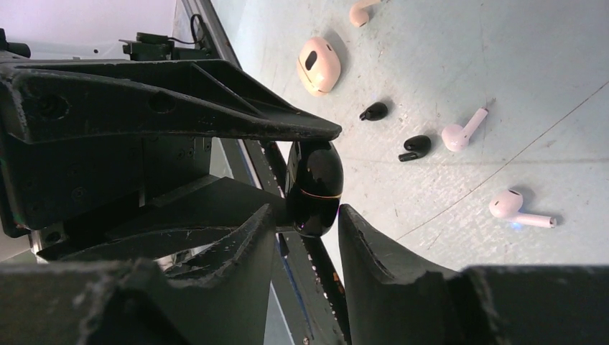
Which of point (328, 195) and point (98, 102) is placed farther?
point (328, 195)

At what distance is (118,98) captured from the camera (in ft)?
0.345

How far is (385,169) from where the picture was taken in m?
0.262

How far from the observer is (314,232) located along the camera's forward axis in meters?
0.142

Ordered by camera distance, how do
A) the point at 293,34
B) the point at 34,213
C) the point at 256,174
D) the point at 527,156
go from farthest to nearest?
the point at 256,174 > the point at 293,34 > the point at 527,156 > the point at 34,213

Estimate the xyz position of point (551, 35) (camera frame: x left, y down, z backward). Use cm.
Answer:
(-12.7, -7.1, -15.9)

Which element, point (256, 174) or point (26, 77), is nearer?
point (26, 77)

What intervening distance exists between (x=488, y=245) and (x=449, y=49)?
130mm

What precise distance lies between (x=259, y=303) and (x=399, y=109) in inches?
7.52

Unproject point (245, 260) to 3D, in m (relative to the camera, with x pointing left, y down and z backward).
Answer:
(0.017, 0.023, -0.083)

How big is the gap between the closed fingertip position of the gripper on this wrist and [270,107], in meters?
0.054

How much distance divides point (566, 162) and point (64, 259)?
0.238 m

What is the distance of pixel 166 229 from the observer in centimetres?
14.0

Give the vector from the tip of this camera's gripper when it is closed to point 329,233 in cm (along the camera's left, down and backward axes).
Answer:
(-2.6, 4.9, -18.8)

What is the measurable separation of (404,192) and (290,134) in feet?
0.469

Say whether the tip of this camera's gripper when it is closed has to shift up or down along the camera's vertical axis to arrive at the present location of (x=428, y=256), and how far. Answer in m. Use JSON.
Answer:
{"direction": "down", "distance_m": 0.046}

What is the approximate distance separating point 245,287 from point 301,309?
0.342m

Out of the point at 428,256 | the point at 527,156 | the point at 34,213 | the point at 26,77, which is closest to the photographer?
the point at 26,77

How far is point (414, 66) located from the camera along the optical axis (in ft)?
0.749

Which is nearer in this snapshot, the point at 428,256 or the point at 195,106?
the point at 195,106

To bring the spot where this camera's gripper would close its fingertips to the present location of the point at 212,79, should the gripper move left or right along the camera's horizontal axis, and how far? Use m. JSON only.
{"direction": "left", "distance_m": 0.044}

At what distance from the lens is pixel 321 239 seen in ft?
1.198

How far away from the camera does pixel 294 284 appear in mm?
404

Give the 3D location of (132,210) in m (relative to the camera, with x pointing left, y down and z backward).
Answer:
(0.085, 0.018, -0.150)

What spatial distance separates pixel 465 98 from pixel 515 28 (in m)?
0.045

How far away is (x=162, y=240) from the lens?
14.1 centimetres

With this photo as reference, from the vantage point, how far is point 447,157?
21.5cm
